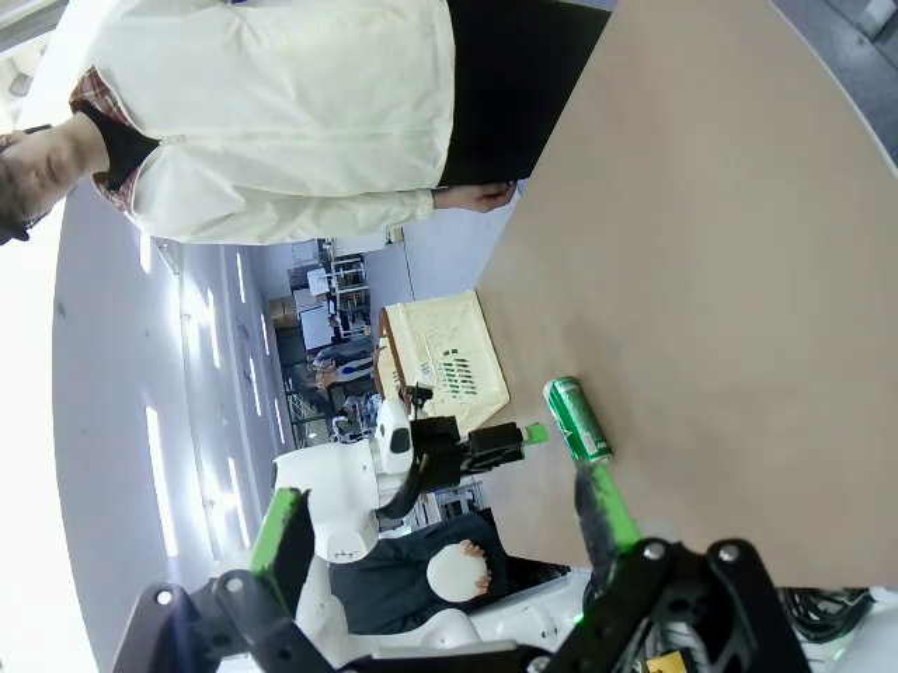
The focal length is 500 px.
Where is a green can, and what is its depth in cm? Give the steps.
Pixel: (581, 431)
Endpoints: (560, 428), (593, 413)
Apparent size = sqrt((593 - 560)**2 + (428 - 413)**2) = 36 px
Physical size ~ 5.2 cm
Distance from the camera = focal length * physical size / apparent size = 500 * 5.2 / 36 = 72.2 cm
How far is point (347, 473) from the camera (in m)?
0.561
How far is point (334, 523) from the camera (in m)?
0.564
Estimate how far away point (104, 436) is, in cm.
241.2
